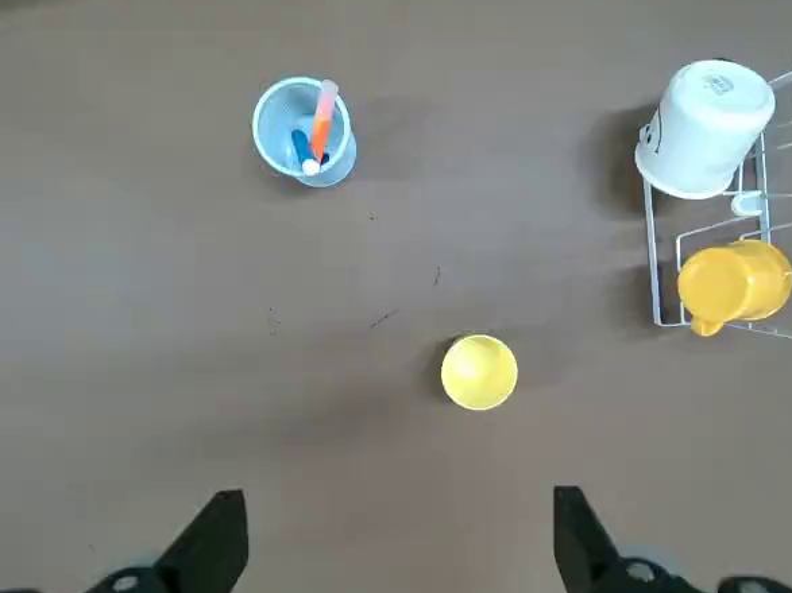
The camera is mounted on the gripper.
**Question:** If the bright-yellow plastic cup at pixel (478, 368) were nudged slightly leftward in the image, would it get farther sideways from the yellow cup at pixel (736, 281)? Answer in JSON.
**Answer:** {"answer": "yes"}

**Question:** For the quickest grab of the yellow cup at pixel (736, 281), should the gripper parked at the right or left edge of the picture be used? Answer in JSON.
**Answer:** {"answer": "right"}

